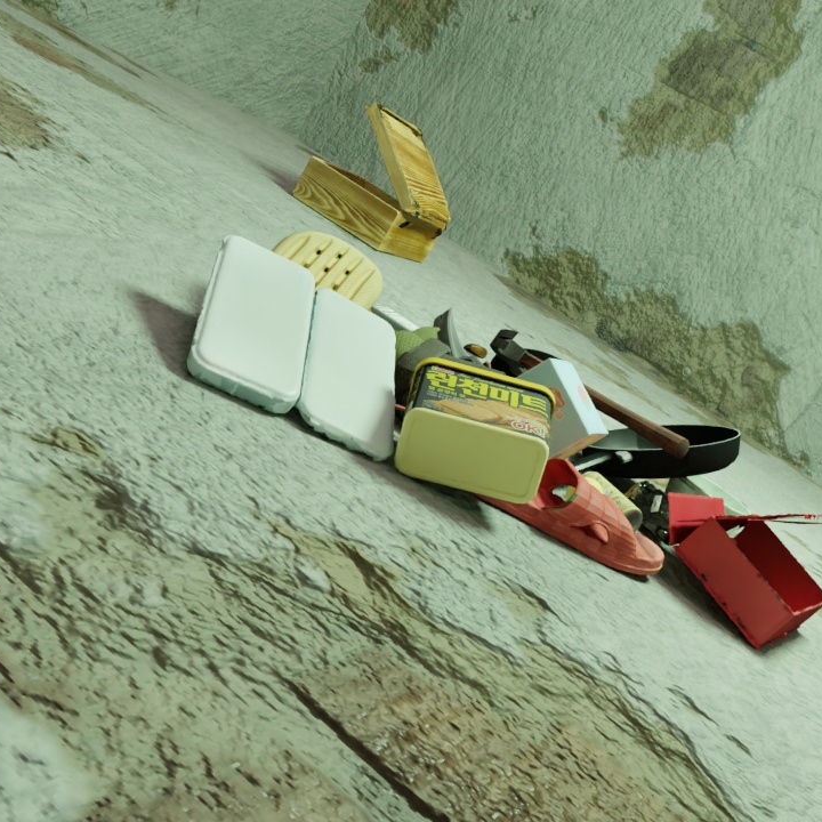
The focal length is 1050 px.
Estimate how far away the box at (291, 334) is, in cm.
90.6
